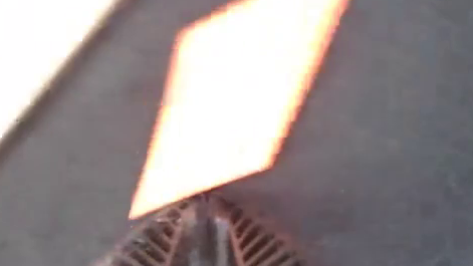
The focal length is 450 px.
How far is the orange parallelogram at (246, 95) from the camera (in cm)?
10.9
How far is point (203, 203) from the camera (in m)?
0.119
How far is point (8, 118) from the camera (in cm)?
11.0
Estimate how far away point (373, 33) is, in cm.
10.7
